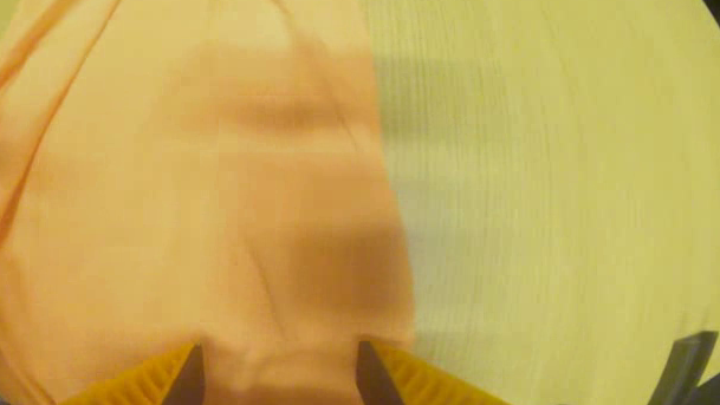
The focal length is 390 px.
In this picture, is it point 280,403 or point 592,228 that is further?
point 592,228

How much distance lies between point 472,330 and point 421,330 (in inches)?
0.95

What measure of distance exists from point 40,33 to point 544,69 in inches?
12.02

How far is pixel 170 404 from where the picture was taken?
9.3 centimetres

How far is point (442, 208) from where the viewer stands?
6.45 inches

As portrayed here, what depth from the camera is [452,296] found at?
158 mm

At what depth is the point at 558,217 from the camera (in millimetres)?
170

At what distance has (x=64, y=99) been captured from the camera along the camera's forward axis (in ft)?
0.488

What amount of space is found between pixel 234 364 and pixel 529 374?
0.461ft

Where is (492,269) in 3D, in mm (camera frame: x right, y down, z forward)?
(61, 34, 162)

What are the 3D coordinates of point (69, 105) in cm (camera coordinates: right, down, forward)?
(-14.9, -5.8, 14.9)

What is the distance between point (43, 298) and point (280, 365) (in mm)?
127

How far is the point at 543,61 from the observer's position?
187 millimetres

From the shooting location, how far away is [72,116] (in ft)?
0.487

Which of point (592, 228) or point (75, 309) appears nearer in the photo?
point (75, 309)

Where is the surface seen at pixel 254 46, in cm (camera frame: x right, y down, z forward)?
(-4.8, -8.7, 16.5)

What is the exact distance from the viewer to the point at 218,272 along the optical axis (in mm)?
151

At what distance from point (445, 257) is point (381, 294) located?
3.3cm

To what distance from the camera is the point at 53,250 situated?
0.460ft

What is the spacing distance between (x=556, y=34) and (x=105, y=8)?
0.910 ft
